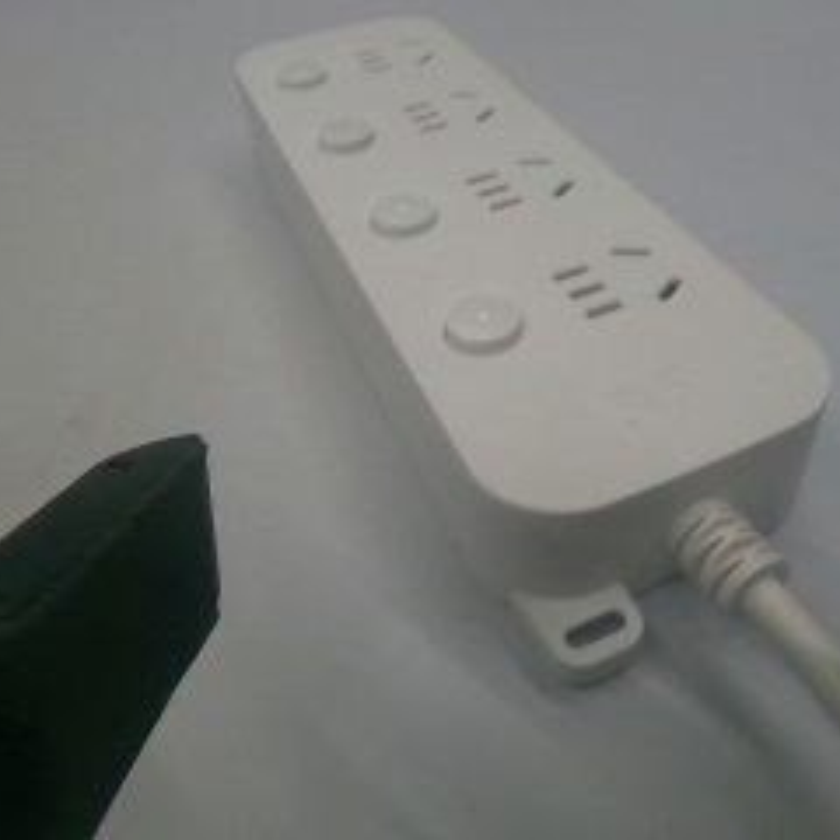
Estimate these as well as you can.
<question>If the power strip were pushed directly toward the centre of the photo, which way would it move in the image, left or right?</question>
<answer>left</answer>
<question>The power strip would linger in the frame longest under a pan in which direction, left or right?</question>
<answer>right</answer>
